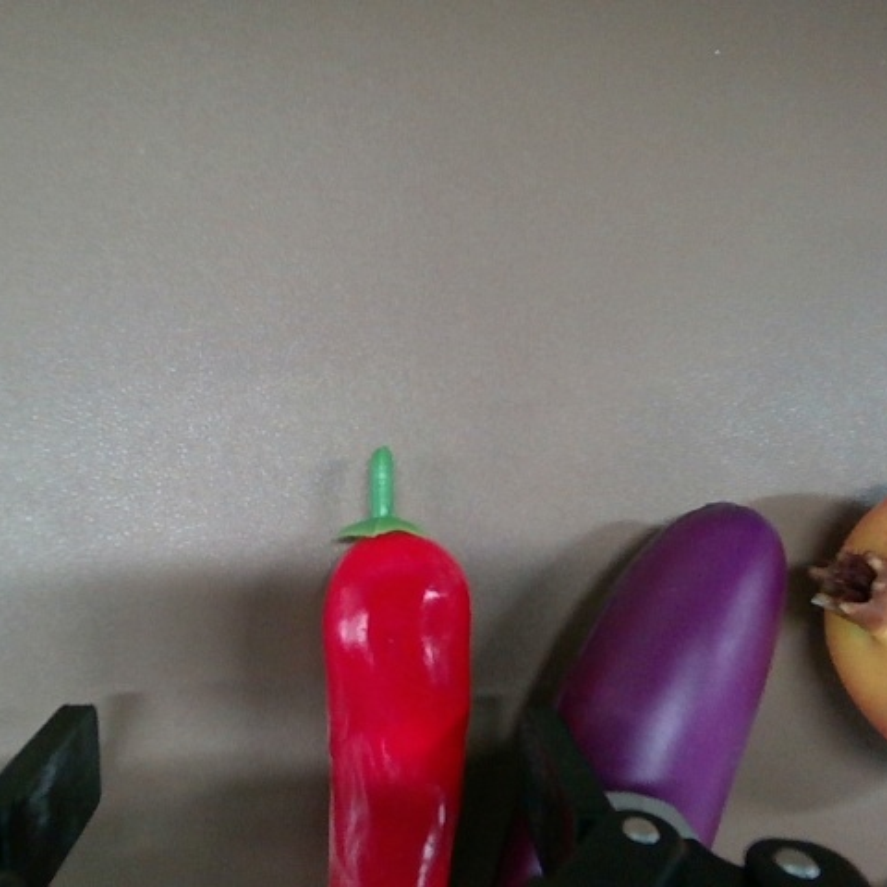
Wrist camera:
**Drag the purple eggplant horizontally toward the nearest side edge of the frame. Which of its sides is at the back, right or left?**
Left

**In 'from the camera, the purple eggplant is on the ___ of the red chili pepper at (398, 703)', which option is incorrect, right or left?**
Left

